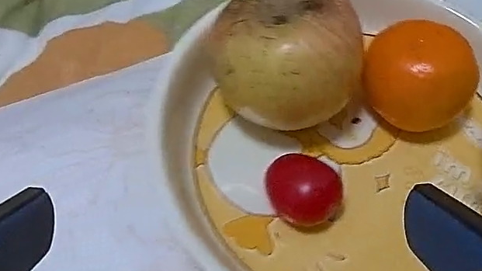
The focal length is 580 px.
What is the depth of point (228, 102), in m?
0.26
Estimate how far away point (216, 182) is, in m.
0.26
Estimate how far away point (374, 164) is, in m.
0.27
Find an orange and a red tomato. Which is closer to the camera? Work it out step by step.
Orange: at (422, 76), depth ≈ 26.2 cm
Red tomato: at (306, 192), depth ≈ 23.7 cm
Depths: 23.7 < 26.2
Closer: red tomato
